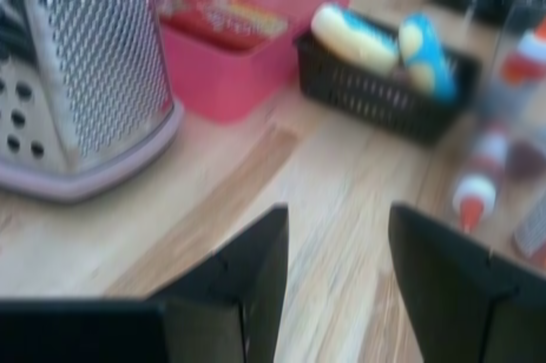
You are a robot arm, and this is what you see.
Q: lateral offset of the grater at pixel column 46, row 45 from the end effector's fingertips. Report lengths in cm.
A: left: 12.8 cm
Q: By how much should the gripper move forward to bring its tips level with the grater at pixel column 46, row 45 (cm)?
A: 7.9 cm
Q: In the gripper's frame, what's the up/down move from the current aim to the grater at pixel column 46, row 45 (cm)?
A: up: 4.4 cm
